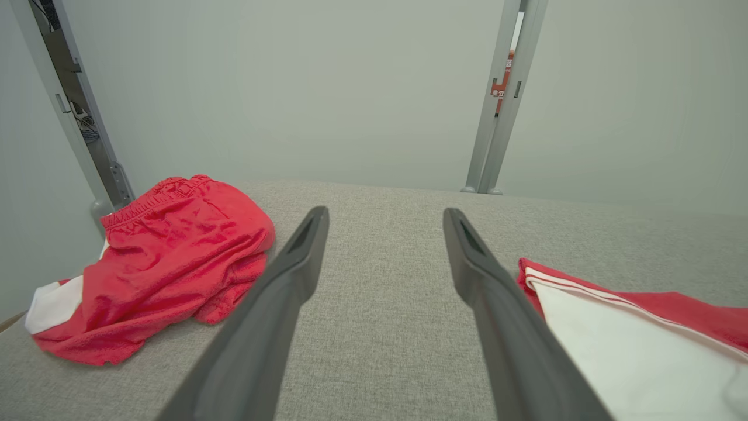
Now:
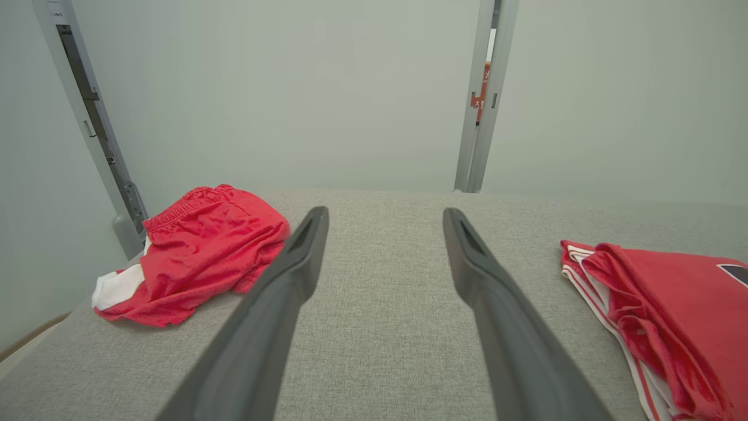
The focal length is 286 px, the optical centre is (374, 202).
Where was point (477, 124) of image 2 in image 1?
[496, 115]
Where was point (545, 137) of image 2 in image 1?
[571, 133]
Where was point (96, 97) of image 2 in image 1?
[78, 68]
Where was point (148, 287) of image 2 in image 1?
[84, 313]
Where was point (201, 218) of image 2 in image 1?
[168, 218]
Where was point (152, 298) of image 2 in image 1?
[88, 327]
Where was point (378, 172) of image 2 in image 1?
[384, 163]
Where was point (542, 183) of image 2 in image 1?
[563, 184]
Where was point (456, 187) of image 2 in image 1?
[467, 183]
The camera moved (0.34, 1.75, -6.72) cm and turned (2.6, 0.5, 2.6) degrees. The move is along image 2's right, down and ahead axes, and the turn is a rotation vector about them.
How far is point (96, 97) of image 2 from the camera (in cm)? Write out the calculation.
Match in image 1: (78, 68)
Lens distortion: too large to triangulate
Estimated depth ≈ 72.3 cm
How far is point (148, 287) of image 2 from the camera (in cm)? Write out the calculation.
Match in image 1: (84, 313)
Lens distortion: too large to triangulate
Estimated depth ≈ 24.7 cm
